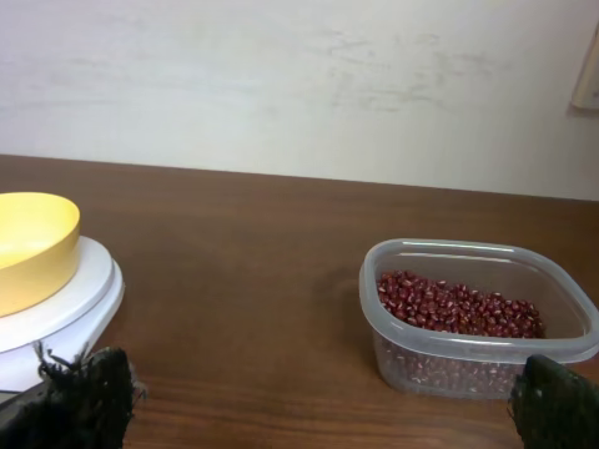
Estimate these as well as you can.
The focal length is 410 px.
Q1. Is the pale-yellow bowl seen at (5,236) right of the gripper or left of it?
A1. left

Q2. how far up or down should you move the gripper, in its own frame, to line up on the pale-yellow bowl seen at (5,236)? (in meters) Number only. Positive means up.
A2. -0.076

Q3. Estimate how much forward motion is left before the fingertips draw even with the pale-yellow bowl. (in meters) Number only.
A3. 0.223

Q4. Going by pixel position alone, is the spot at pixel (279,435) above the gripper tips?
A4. no

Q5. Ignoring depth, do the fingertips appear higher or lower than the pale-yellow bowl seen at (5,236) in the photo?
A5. lower

